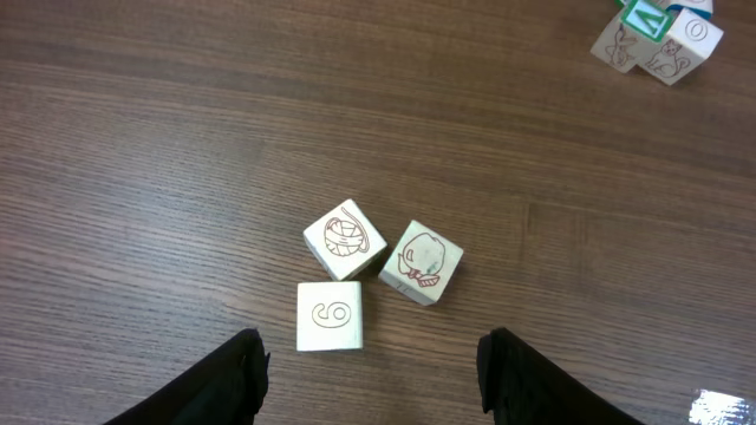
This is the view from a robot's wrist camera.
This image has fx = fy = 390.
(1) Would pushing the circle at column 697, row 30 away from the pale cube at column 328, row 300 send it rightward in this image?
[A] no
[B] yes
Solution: B
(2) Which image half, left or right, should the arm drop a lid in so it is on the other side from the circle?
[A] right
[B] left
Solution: B
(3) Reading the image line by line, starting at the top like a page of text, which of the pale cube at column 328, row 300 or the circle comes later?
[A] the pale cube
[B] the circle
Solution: A
